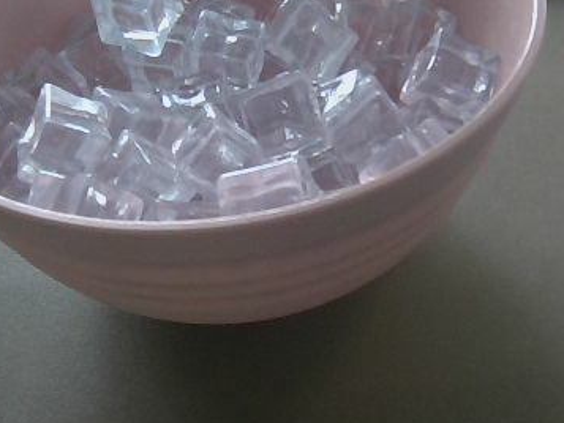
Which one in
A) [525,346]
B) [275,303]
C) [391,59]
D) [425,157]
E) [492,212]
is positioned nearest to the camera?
[425,157]

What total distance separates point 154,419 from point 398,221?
11.2 cm

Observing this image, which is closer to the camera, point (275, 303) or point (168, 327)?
point (275, 303)

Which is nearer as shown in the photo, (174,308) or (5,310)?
(174,308)

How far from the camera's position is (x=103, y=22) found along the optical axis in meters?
0.282

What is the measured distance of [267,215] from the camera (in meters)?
0.167

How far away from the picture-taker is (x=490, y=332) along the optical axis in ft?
0.837

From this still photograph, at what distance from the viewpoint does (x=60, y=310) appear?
27.6 centimetres

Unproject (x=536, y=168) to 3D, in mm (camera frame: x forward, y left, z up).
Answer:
(308, -106, 18)

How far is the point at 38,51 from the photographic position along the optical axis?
27.5 centimetres

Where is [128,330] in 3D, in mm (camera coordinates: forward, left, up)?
(267, 56, -44)

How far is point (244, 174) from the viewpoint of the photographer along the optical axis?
0.708ft

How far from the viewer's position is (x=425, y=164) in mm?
178

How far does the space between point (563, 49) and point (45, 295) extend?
0.863 ft

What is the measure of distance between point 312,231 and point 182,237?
31 mm

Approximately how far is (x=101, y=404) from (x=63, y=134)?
9.1cm

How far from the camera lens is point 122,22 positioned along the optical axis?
11.04 inches

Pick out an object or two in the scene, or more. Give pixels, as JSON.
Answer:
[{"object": "ice", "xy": [221, 106]}]
